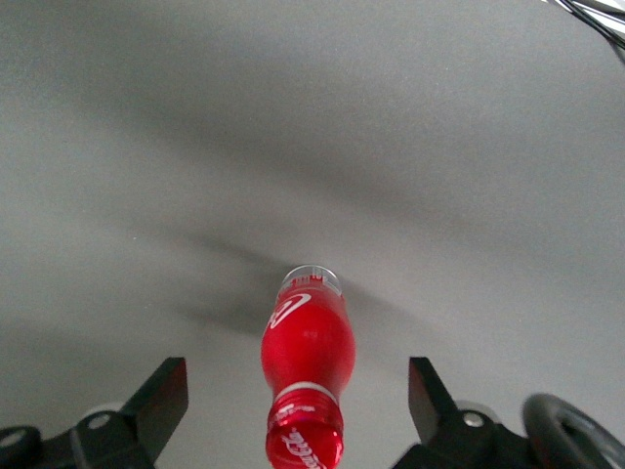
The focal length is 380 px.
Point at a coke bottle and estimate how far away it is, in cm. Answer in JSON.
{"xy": [305, 377], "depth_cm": 15.0}
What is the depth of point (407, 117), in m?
0.29
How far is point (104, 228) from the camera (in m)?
0.29
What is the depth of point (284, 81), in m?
0.28
